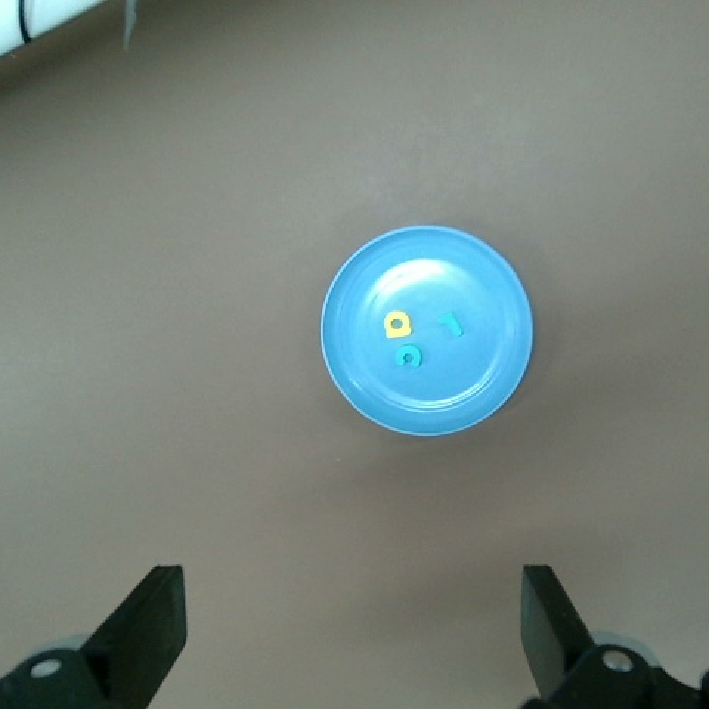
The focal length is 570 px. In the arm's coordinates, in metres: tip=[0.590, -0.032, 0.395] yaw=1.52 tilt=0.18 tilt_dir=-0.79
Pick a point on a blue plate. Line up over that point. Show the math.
Blue plate: at (427, 310)
Going straight down, the gripper lands at: (432, 333)
Gap right in the picture: about -0.004 m
Gap up in the picture: about 0.021 m
Picture right, in the arm's axes = (cos(yaw), sin(yaw)) = (cos(1.52), sin(1.52)) = (0.051, 0.999)
Picture up, in the arm's axes = (-sin(yaw), cos(yaw)) = (-0.999, 0.051)
Move = gap right * picture right + gap up * picture up = -0.004 * (0.051, 0.999) + 0.021 * (-0.999, 0.051) = (-0.021, -0.003) m
Goal = tip + move = (0.590, -0.032) + (-0.021, -0.003) = (0.569, -0.035) m
Length of the move = sqrt((-0.021)^2 + (-0.003)^2) = 0.021 m
Lined up already (within 0.02 m)? 0.021 >= 0.02, so no
